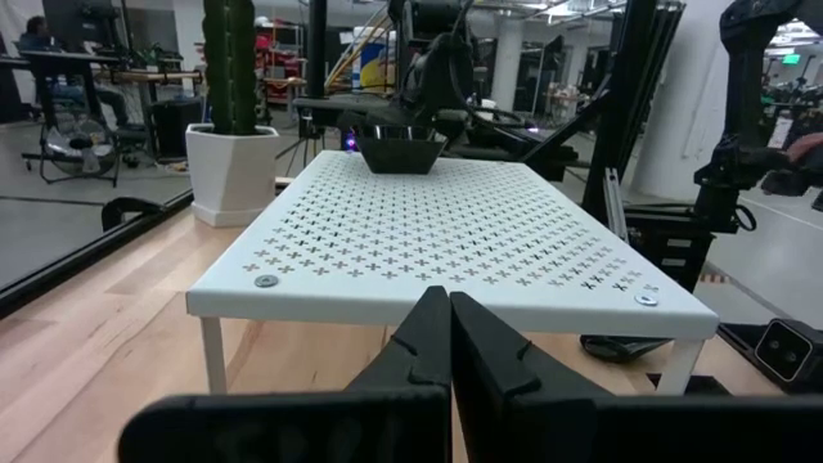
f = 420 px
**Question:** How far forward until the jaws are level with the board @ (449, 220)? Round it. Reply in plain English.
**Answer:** The forward offset of the board @ (449, 220) from the gripper's fingertips along the approach axis is 17 cm.

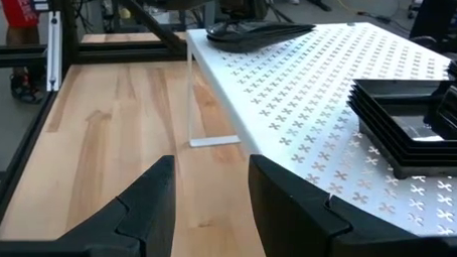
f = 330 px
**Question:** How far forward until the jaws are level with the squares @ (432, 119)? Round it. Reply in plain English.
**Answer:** The forward offset of the squares @ (432, 119) from the gripper's fingertips along the approach axis is 9 cm.

